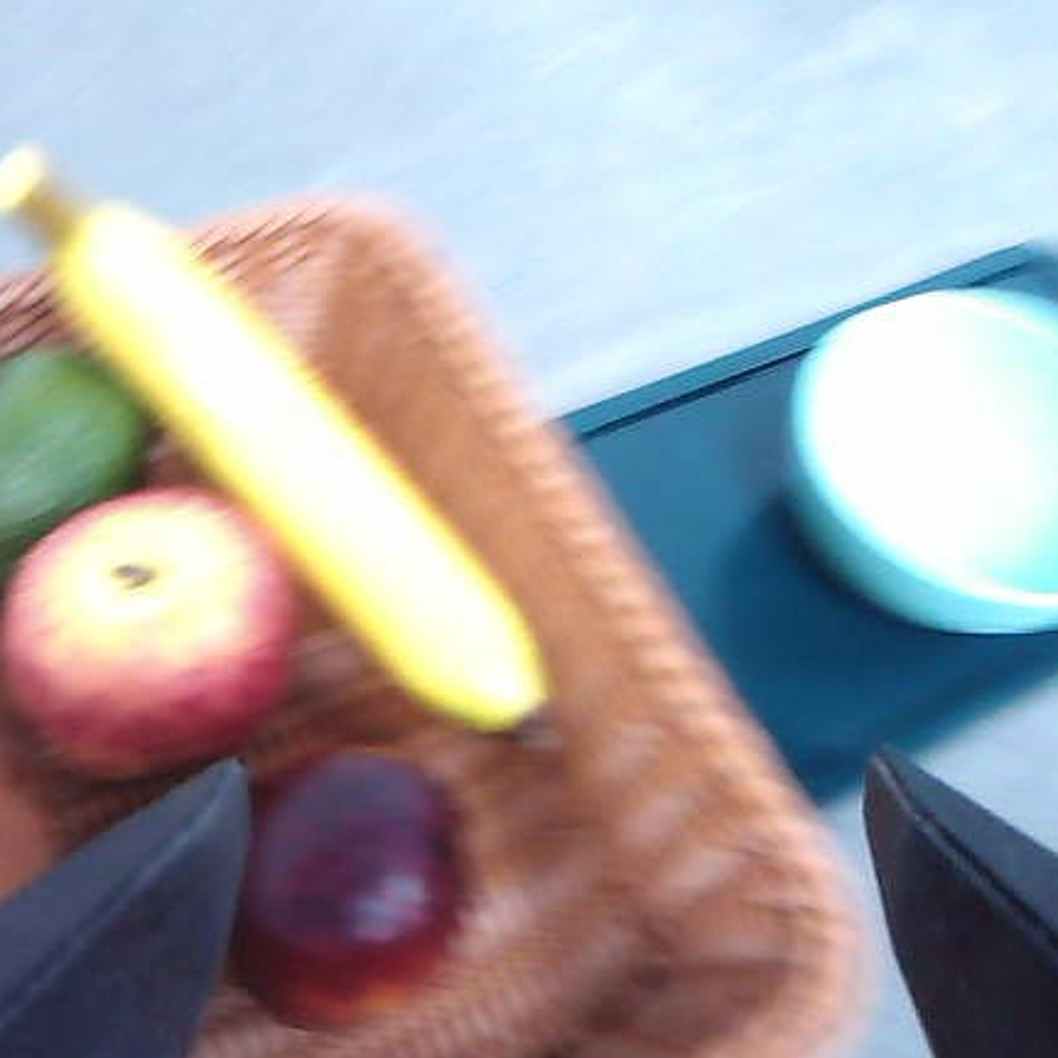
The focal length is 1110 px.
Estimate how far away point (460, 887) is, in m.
0.265
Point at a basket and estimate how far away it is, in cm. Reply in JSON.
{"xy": [659, 946], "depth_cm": 29.6}
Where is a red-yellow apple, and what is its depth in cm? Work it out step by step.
Pixel: (146, 622)
Endpoints: (113, 498), (182, 762)
Span in pixels = sqrt((182 - 113)^2 + (762 - 498)^2) = 273 px
Actual span: about 6.8 cm
Distance from the camera = focal length * actual span / span in pixels = 1110 * 6.8 / 273 = 27.6 cm
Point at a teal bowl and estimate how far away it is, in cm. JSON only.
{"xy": [1002, 474], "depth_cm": 39.9}
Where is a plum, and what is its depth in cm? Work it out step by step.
Pixel: (349, 911)
Endpoints: (331, 1024), (374, 753)
Span in pixels = sqrt((374 - 331)^2 + (1024 - 753)^2) = 274 px
Actual span: about 5.9 cm
Distance from the camera = focal length * actual span / span in pixels = 1110 * 5.9 / 274 = 23.9 cm
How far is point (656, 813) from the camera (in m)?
0.294
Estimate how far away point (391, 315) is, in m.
0.363
